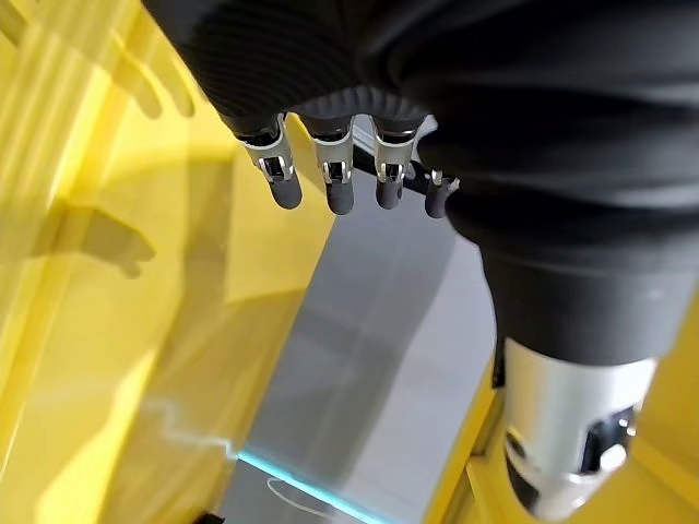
Relative to the camera, is point 362,444 nearer than point 525,457? Return a boolean. False
What's the camera depth reading for point 75,298, in cm? Digits only. 17.8
Need depth of point 532,485 from the camera. Answer in cm. Digits only. 7.2
Judging by depth only, is point 441,399 nearer to the viewer than point 518,415? Return a boolean. False
